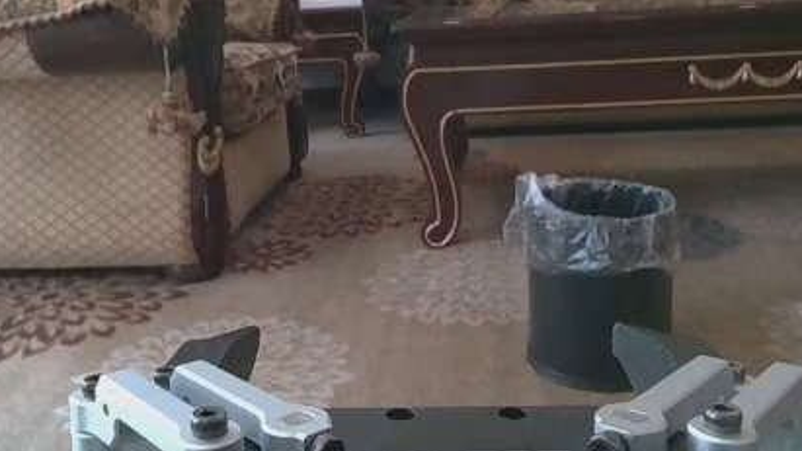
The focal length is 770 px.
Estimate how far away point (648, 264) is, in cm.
104.9
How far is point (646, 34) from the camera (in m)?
1.60
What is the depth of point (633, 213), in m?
1.25
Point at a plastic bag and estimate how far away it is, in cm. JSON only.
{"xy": [576, 223], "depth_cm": 106.8}
